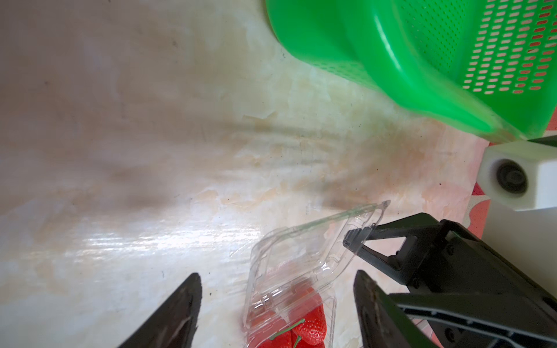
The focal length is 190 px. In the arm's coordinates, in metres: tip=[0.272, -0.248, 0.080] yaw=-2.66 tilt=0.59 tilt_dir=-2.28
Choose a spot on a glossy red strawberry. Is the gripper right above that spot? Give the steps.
Glossy red strawberry: at (310, 330)
Spot straight below the gripper: (229, 221)
Gap right in the picture: about 0.064 m
Gap up in the picture: about -0.117 m
Picture right, in the arm's axes = (cos(yaw), sin(yaw)) = (cos(-2.66), sin(-2.66)) = (-0.886, -0.463)
Picture up, in the arm's axes = (-sin(yaw), cos(yaw)) = (0.463, -0.886)
Move = gap right * picture right + gap up * picture up = 0.064 * (-0.886, -0.463) + (-0.117) * (0.463, -0.886) = (-0.111, 0.074) m
New position = tip + move = (0.272, -0.248) + (-0.111, 0.074) = (0.161, -0.174) m
Distance to move = sqrt((-0.111)^2 + 0.074^2) = 0.133 m
Lined up (within 0.02 m)? 0.133 >= 0.02, so no
